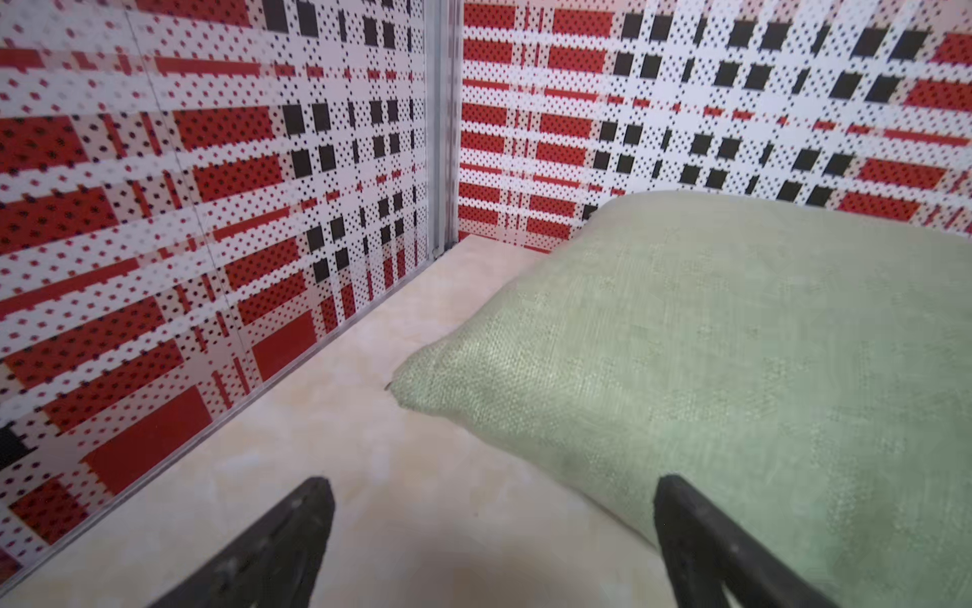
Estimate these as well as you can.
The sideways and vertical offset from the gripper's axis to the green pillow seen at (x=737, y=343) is 10.9 centimetres to the right and 0.4 centimetres up.
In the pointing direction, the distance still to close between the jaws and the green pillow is 6.4 centimetres.
